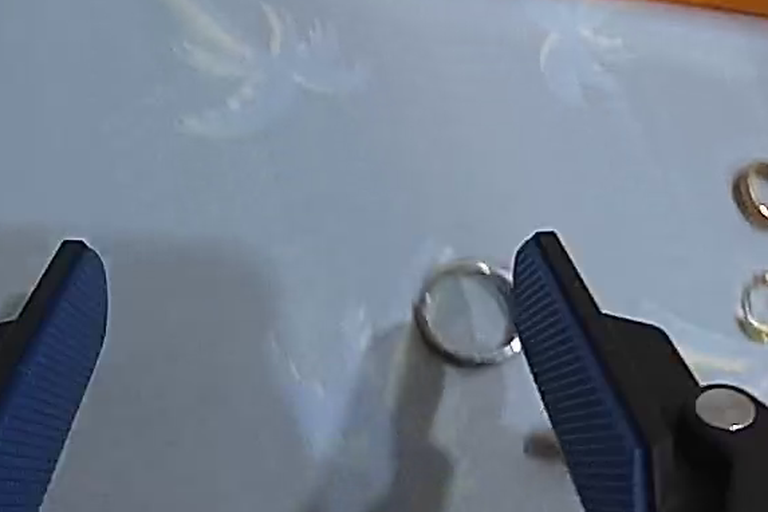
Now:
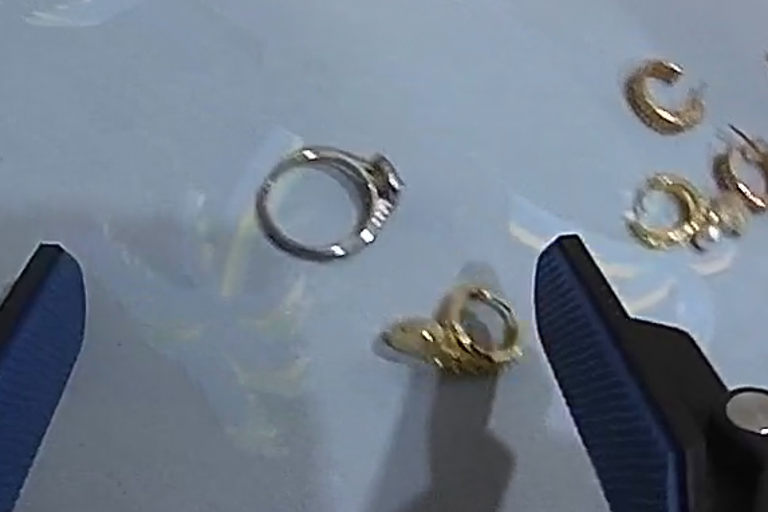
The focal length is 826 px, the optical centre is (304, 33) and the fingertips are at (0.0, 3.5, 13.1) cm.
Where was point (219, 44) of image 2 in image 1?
[367, 155]
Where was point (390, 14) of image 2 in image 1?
[523, 121]
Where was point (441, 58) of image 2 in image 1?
[572, 165]
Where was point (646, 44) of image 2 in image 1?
[750, 144]
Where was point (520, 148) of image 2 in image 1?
[644, 251]
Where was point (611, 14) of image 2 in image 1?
[718, 114]
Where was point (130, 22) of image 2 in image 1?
[279, 131]
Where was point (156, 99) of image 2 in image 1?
[311, 212]
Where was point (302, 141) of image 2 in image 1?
[452, 253]
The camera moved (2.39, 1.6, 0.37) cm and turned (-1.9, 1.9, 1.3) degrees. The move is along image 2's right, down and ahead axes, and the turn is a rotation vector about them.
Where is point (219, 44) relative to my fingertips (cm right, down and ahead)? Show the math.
Same point in image 1: (367, 155)
Lens distortion: small
With the camera's turn undone = (367, 155) rotated by (1.9, -1.9, -1.3) degrees = (342, 126)
Shift in x = 342 - 219 = 123 px
Pixels from centre = 342 - 304 = 38 px
Depth = (focal length * move right - pixels from centre * move ahead) / shift = (826 * 2.39 - 38 * 0.37) / 123 = (1974.14 - 14.06) / 123 = 1960.08 / 123 = 15.9 cm
Right of the camera = (x - centre x) * depth / focal length = (219 - 304) * 15.9 / 826 = -1.6 cm
Down from the camera = (y - centre y) * depth / focal length = (44 - 33) * 15.9 / 826 = 0.2 cm
Offset = (right, down, depth) - fingertips = (-1.6, 0.2, 15.9) - (0.0, 3.5, 13.1) = (-1.6, -3.3, 2.8) cm
Would the fingertips close on that exact spot? no
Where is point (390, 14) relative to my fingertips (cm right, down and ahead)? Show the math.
Same point in image 1: (523, 121)
Lens distortion: small
With the camera's turn undone = (523, 121) rotated by (1.9, -1.9, -1.3) degrees = (495, 88)
Shift in x = 495 - 390 = 105 px
Pixels from centre = 495 - 304 = 191 px
Depth = (focal length * move right - pixels from centre * move ahead) / shift = (826 * 2.39 - 191 * 0.37) / 105 = (1974.14 - 70.67) / 105 = 1903.47 / 105 = 18.1 cm
Right of the camera = (x - centre x) * depth / focal length = (390 - 304) * 18.1 / 826 = 1.9 cm
Down from the camera = (y - centre y) * depth / focal length = (14 - 33) * 18.1 / 826 = -0.4 cm
Offset = (right, down, depth) - fingertips = (1.9, -0.4, 18.1) - (0.0, 3.5, 13.1) = (1.9, -3.9, 5.0) cm
Would the fingertips close on that exact spot? no
